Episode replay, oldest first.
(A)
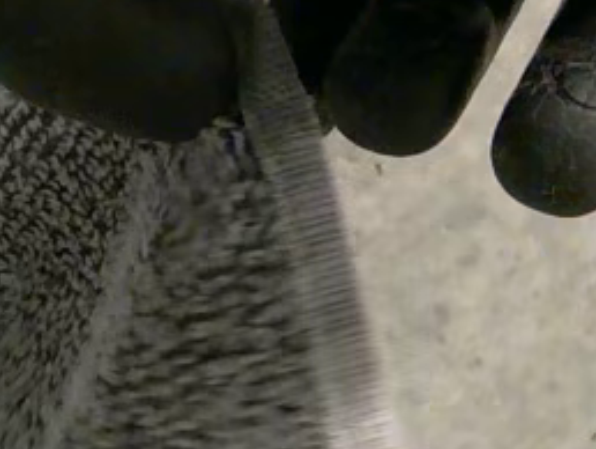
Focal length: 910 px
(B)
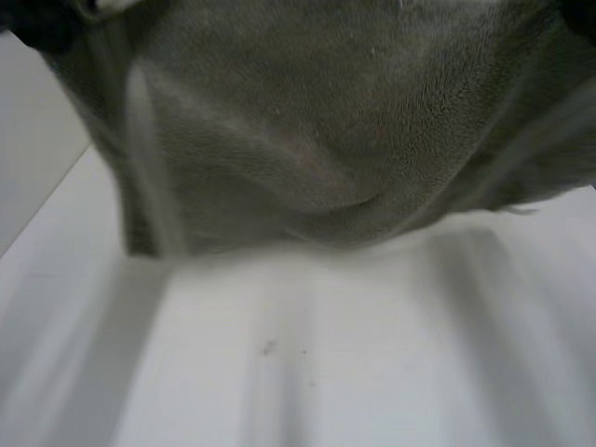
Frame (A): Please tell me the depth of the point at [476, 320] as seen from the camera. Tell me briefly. 28.2 inches, roughly.
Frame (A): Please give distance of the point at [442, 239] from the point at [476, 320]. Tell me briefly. I'd say 2.7 inches.
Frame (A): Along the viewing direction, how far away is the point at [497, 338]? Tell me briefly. Around 28.0 inches.
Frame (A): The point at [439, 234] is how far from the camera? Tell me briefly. 28.9 inches.
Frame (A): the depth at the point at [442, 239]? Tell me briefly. Estimated at 28.8 inches.
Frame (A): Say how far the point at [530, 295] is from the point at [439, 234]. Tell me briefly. About 3.3 inches.
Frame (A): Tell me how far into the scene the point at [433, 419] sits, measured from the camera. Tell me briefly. About 28.2 inches from the camera.
